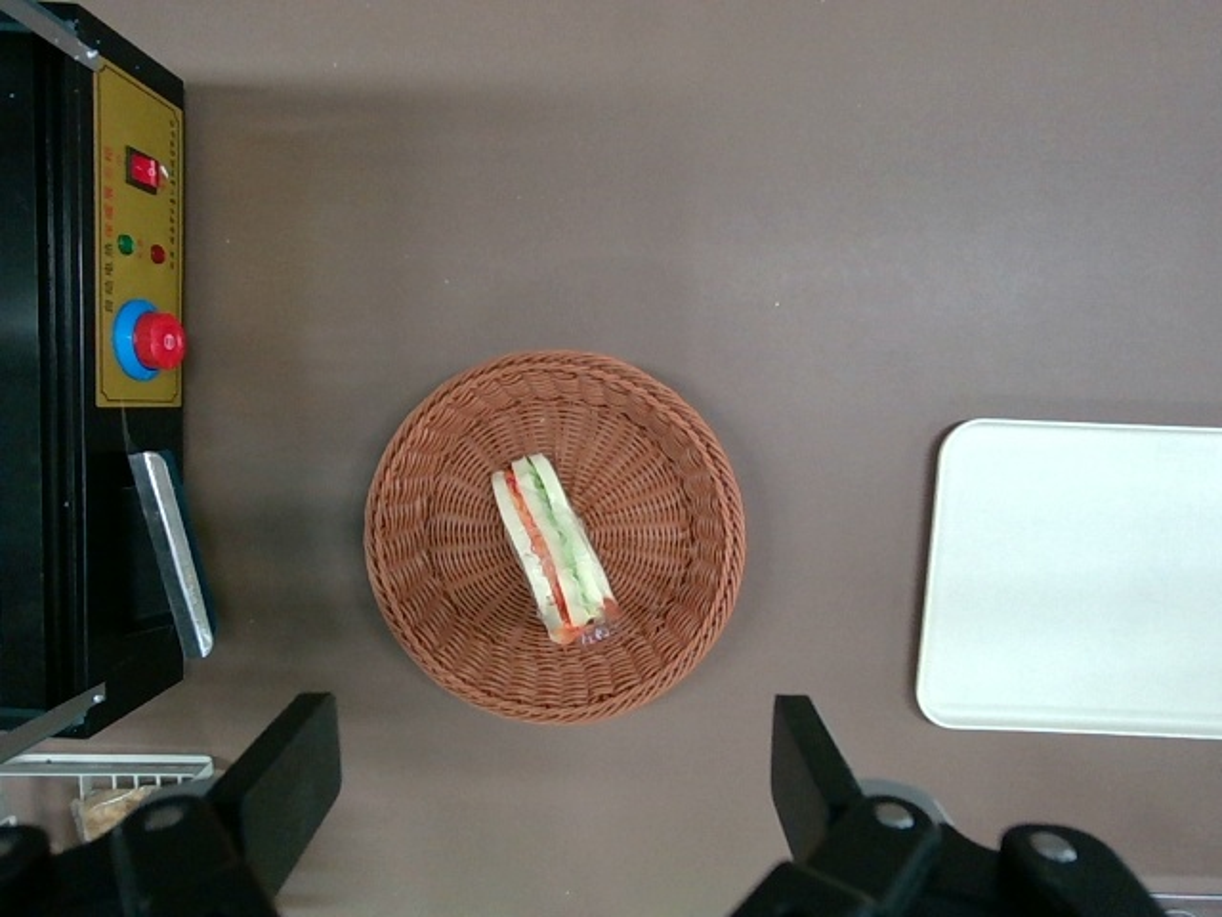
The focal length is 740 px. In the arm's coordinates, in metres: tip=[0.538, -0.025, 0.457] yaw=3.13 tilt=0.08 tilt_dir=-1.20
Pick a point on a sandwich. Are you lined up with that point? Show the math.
Sandwich: pixel (566, 577)
Where the gripper would land: (613, 482)
Gap right in the picture ≈ -0.031 m
Gap up in the picture ≈ -0.057 m
Picture right, in the arm's axes = (cos(yaw), sin(yaw)) = (cos(3.13), sin(3.13)) = (-1.000, 0.012)
Picture up, in the arm's axes = (-sin(yaw), cos(yaw)) = (-0.012, -1.000)
Move = gap right · picture right + gap up · picture up = -0.031 · (-1.000, 0.012) + (-0.057) · (-0.012, -1.000) = (0.032, 0.057) m
Goal = tip + move = (0.538, -0.025) + (0.032, 0.057) = (0.570, 0.032) m
Distance to move = √(0.032² + 0.057²) = 0.065 m
Lined up (within 0.02 m)? 0.065 ≥ 0.02, so no
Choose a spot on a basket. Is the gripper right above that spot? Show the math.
Basket: pixel (642, 467)
Where the gripper would land: (613, 482)
Gap right in the picture ≈ 0.024 m
Gap up in the picture ≈ 0.012 m
Picture right, in the arm's axes = (cos(yaw), sin(yaw)) = (cos(3.13), sin(3.13)) = (-1.000, 0.012)
Picture up, in the arm's axes = (-sin(yaw), cos(yaw)) = (-0.012, -1.000)
Move = gap right · picture right + gap up · picture up = 0.024 · (-1.000, 0.012) + 0.012 · (-0.012, -1.000) = (-0.024, -0.012) m
Goal = tip + move = (0.538, -0.025) + (-0.024, -0.012) = (0.514, -0.037) m
Distance to move = √((-0.024)² + (-0.012)²) = 0.027 m
Lined up (within 0.02 m)? 0.027 ≥ 0.02, so no
